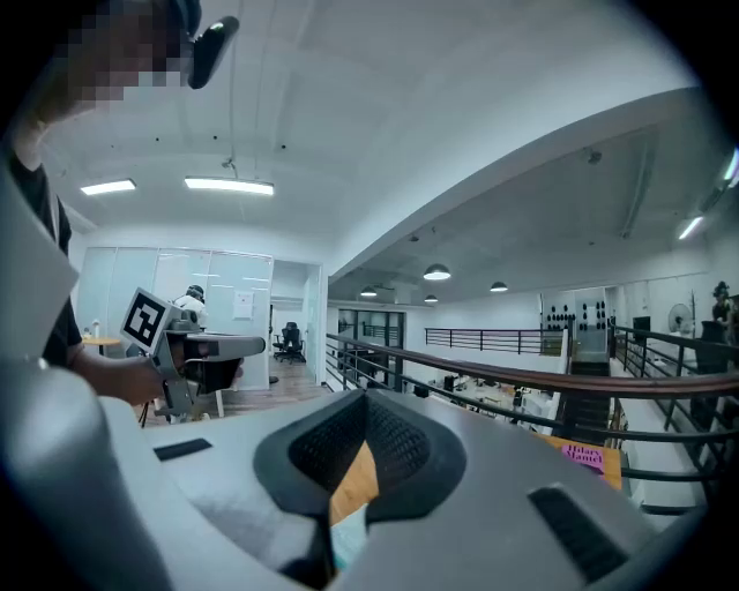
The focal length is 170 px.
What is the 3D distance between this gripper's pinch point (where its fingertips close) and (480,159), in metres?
1.32

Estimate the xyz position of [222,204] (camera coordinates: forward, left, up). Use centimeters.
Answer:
(230.0, 260.9, 173.3)

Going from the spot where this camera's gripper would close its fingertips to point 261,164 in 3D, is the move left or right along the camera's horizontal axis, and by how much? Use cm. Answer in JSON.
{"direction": "left", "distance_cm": 165.5}

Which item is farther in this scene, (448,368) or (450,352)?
(450,352)

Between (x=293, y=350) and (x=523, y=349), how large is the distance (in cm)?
710.7

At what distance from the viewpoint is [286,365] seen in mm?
4190

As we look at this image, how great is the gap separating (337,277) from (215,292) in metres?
2.18

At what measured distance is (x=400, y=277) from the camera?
6424mm

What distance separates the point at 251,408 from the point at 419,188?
3.20 m

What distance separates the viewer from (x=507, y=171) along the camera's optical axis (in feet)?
2.40

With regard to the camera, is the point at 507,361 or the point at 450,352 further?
the point at 450,352

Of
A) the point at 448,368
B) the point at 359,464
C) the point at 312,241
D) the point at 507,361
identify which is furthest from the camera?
the point at 507,361

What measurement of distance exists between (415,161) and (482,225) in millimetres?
2970

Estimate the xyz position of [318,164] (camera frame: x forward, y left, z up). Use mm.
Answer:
(2217, 793, 2131)

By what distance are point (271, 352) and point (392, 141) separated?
567.5cm

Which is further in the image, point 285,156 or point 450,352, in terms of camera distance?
point 450,352

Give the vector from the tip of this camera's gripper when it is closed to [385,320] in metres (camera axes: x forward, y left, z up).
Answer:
(6.364, -0.585, -0.617)

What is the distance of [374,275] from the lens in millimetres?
6055

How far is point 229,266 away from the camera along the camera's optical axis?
2.42m

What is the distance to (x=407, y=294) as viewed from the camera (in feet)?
19.95

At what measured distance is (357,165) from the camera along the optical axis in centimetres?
228.1

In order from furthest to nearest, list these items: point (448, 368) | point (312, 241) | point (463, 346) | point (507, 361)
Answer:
point (463, 346) → point (507, 361) → point (312, 241) → point (448, 368)

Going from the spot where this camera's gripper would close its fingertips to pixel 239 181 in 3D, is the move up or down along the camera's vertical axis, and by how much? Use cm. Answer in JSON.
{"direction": "up", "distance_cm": 144.9}

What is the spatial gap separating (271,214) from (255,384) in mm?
3051

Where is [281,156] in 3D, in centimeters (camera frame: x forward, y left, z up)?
(196.8, 130.9, 216.6)

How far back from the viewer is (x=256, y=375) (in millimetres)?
2511

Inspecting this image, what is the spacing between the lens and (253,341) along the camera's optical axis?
0.693 feet
